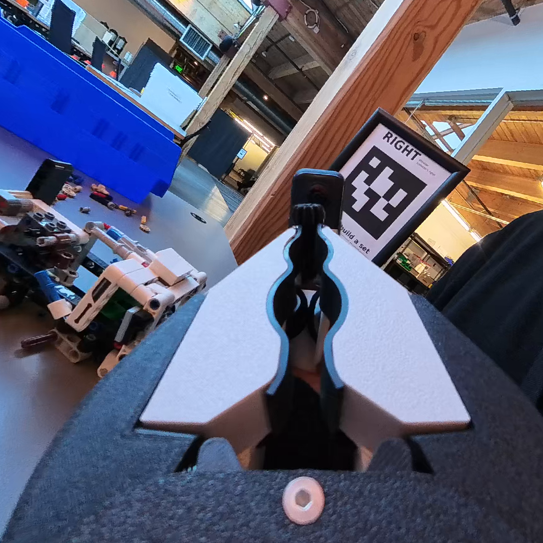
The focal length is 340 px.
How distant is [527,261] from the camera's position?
29.9 cm

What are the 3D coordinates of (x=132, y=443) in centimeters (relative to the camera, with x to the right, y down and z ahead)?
(-2.4, 3.1, 6.5)

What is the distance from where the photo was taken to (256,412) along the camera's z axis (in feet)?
0.23

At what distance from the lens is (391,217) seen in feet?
2.23

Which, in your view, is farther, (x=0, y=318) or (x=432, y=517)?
(x=0, y=318)

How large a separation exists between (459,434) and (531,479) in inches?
0.47

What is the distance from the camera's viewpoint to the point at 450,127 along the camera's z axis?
4048 mm

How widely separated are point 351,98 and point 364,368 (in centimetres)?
93.6

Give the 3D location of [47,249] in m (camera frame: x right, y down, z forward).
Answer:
(-0.119, -0.012, 0.198)

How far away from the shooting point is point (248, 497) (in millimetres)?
51

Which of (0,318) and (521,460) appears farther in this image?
(0,318)

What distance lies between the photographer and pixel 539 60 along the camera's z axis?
203.3cm

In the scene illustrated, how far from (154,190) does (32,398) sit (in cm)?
38.3

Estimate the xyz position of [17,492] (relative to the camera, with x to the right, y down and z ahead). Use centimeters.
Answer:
(-8.7, 7.7, 13.2)

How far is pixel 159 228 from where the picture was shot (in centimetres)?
47.3

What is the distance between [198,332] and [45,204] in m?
0.18

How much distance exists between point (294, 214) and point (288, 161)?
0.82 meters

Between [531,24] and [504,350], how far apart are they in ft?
10.56

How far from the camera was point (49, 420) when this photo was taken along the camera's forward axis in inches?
6.35

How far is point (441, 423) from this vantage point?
0.06 meters
